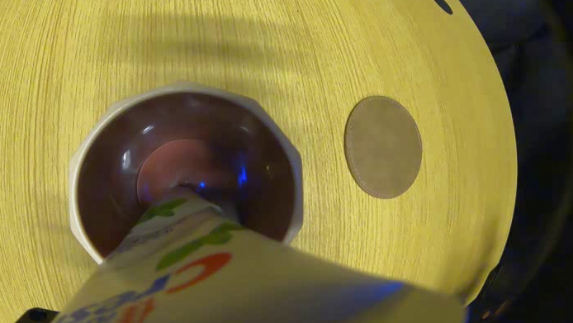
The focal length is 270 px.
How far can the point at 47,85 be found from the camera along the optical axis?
14.4 cm

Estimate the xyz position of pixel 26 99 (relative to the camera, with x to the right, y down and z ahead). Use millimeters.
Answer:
(-214, -60, 136)

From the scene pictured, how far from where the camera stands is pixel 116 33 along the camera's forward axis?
0.168 meters

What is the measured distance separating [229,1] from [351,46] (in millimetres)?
143

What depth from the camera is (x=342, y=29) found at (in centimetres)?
26.7

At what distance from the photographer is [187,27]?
19.8 cm

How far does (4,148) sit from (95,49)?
13.3 centimetres

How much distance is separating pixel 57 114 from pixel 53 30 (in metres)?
0.100

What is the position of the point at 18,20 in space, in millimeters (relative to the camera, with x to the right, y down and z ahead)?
(-251, -168, 122)

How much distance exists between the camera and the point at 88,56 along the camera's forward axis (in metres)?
0.159

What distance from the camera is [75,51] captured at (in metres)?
0.153

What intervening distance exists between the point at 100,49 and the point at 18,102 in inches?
3.75

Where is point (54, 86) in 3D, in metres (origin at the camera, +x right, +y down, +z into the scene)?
(-0.186, -0.073, 0.148)

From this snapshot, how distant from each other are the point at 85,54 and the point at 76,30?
0.115 feet

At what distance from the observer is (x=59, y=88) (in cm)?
15.0

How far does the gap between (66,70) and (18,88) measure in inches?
2.13

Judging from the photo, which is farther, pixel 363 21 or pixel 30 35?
pixel 363 21

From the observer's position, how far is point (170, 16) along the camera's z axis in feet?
0.620

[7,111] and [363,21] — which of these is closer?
[7,111]

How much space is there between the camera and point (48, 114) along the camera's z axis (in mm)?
147
